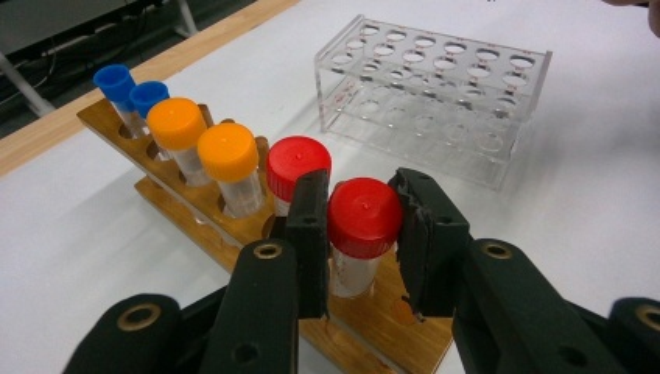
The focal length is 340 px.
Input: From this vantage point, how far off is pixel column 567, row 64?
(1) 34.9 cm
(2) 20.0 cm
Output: 1
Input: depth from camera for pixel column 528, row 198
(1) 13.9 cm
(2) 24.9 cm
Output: 2
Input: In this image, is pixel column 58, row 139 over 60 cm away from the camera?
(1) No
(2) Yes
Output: 1
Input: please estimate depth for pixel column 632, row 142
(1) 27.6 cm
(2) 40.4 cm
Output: 1
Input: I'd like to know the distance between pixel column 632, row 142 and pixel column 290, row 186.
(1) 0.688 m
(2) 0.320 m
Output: 2
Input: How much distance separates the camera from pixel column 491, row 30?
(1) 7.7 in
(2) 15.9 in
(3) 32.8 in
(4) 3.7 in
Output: 2
